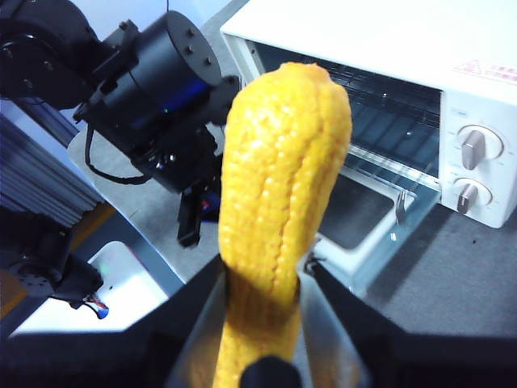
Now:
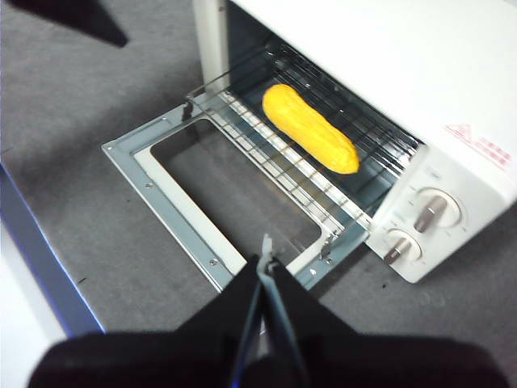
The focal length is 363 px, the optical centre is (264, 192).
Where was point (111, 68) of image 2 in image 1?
hidden
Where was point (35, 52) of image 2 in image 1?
hidden
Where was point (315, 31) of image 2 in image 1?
[325, 37]
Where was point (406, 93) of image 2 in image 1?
[414, 54]
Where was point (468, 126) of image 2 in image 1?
[478, 60]
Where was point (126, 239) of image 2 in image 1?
hidden
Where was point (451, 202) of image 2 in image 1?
[486, 132]
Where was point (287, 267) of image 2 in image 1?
[369, 243]
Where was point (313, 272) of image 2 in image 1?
[393, 241]
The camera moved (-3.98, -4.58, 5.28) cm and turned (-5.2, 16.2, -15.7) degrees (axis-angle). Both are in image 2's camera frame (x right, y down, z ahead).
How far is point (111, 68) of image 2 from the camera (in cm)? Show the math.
Same point in image 1: hidden, so can't triangulate
Depth: about 56.4 cm
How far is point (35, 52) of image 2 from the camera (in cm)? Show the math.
Same point in image 1: hidden, so can't triangulate
Depth: about 57.3 cm
